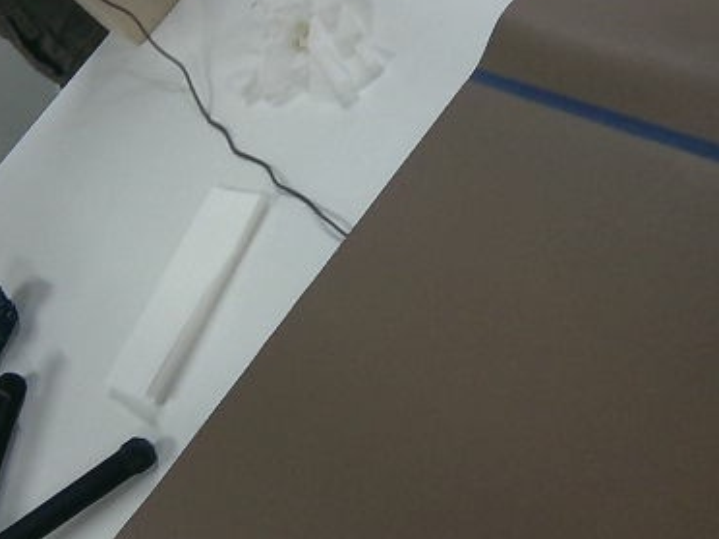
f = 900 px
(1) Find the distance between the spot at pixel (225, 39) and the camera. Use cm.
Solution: 99.1 cm
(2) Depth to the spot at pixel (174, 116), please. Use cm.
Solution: 97.1 cm
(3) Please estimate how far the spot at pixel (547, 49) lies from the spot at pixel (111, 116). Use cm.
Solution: 63.1 cm
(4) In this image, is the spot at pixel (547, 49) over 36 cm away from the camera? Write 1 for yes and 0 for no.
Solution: 1
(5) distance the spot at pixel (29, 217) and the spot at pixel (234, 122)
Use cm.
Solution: 29.7 cm
